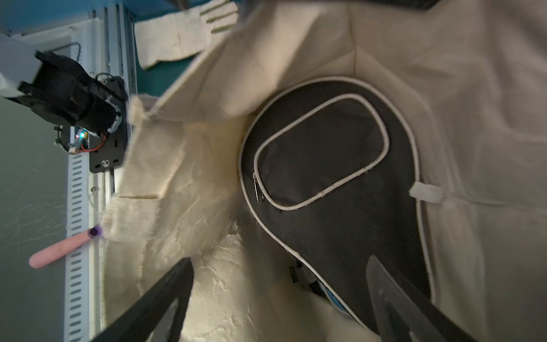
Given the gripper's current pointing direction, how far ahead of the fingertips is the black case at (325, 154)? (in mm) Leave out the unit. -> 153
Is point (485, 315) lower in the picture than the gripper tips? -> yes
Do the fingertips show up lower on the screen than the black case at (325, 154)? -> yes
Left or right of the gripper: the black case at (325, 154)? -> right
